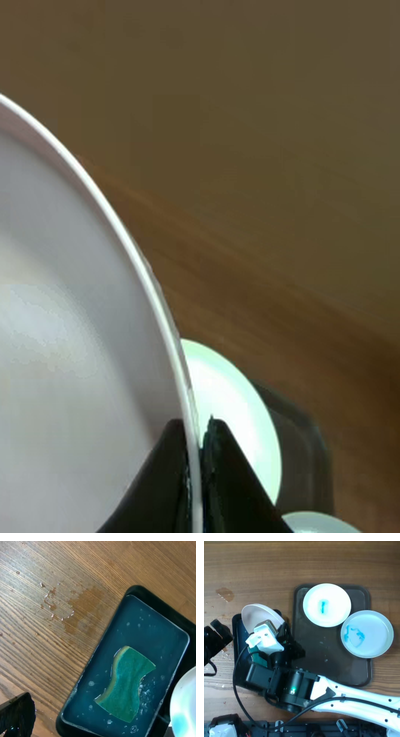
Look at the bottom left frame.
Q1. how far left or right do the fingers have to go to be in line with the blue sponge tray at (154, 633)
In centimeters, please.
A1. Right: 6.4cm

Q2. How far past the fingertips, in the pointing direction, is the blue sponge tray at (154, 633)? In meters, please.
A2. Approximately 0.246m

